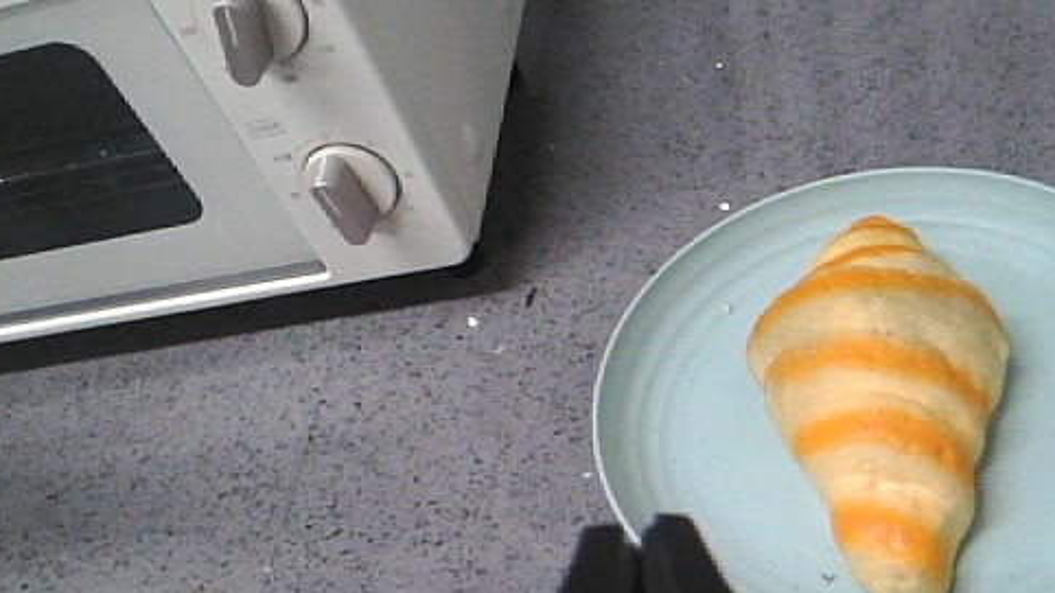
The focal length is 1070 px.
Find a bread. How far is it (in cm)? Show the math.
Location: (876, 359)
Edge pixels: (801, 465), (1005, 360)
Apparent size = sqrt((1005 - 801)^2 + (465 - 360)^2) = 229 px
Real size: about 7.3 cm
Depth = focal length * real size / apparent size = 1070 * 7.3 / 229 = 34.1 cm
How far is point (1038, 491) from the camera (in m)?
0.332
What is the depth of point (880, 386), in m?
0.324
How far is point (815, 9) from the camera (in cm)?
55.7
